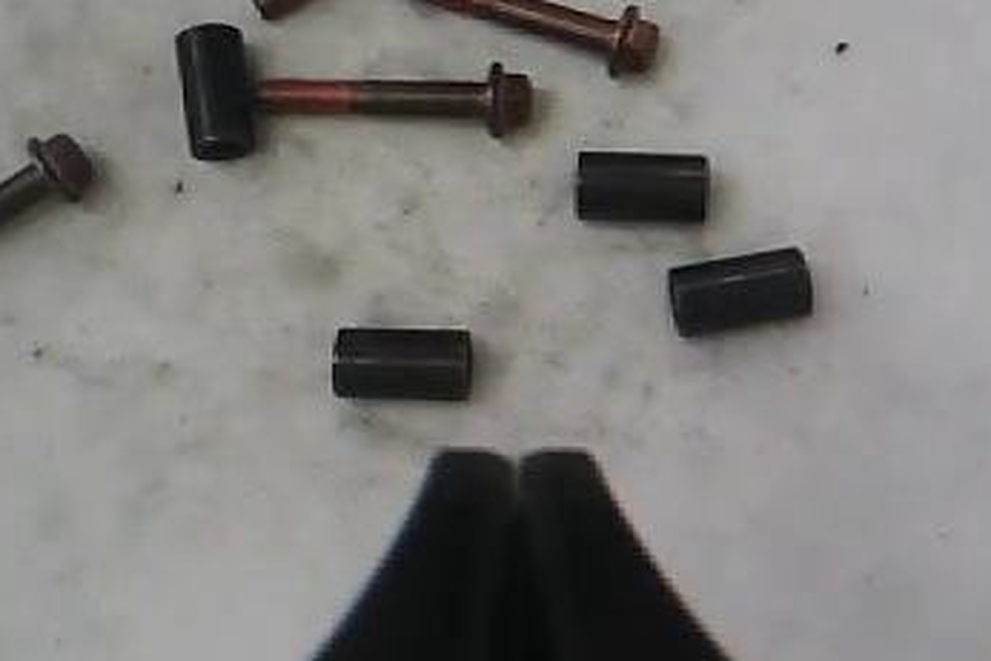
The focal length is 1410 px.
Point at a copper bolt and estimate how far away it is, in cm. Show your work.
Pixel: (622, 41)
Opposite edges: (421, 2), (657, 47)
Apparent size = √((657 − 421)² + (47 − 2)²) = 240 px
Real size ≈ 6.8 cm
Distance = focal length × real size / apparent size = 1410 × 6.8 / 240 = 40.0 cm
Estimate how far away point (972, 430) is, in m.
0.35
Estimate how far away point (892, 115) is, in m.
0.38
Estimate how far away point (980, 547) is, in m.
0.34
